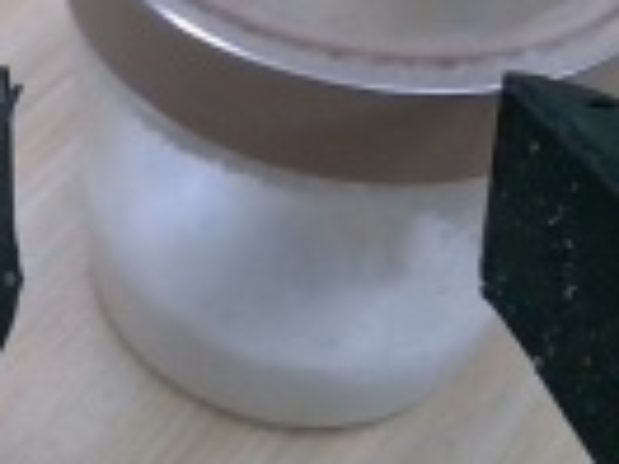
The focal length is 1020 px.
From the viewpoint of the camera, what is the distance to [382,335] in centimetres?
15.9

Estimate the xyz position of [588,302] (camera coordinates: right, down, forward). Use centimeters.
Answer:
(2.3, 0.6, 8.9)

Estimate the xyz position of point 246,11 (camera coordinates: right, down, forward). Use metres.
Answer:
(-0.008, -0.026, 0.117)

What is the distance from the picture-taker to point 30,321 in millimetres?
185

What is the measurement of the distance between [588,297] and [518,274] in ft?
0.045

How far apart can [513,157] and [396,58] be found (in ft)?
0.076

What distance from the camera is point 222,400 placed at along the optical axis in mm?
177

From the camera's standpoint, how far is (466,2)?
120 millimetres

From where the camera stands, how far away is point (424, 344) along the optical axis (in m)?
0.167

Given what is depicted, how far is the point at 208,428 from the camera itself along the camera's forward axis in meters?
0.179

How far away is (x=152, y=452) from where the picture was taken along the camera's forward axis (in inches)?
6.91

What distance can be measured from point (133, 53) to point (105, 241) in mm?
55

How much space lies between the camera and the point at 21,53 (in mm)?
220

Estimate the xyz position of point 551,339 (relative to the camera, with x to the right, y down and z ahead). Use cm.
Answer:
(2.1, 1.0, 9.7)

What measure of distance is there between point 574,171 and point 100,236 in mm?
103

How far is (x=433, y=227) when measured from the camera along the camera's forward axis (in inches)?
5.39

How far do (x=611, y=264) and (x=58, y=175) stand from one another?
0.141 m
